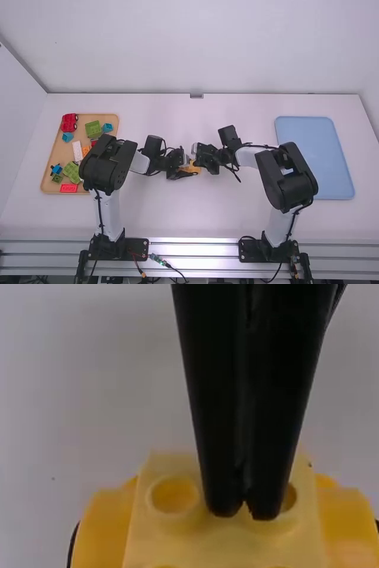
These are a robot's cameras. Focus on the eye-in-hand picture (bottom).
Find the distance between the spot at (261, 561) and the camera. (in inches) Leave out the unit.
2.5
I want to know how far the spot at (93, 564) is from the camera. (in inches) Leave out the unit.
3.0
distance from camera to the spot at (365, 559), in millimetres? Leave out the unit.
72
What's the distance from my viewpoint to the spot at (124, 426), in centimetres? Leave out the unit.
13.8
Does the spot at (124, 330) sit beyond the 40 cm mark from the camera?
no
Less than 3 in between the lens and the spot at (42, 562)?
no
